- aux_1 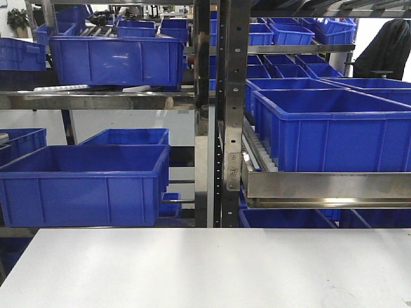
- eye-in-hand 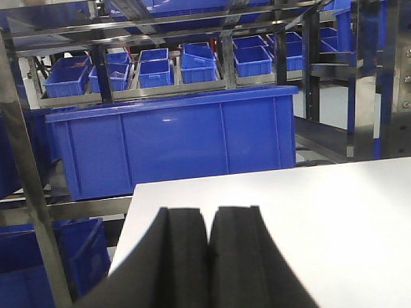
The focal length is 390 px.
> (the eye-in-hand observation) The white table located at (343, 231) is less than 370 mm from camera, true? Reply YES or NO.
NO.
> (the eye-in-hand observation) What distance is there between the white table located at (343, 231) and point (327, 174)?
163 mm.
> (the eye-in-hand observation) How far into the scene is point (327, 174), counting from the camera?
641 mm.
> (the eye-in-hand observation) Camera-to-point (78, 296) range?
901 mm.
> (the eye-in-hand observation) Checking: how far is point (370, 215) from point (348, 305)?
173 mm.
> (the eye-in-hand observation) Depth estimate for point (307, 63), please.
1345 mm.
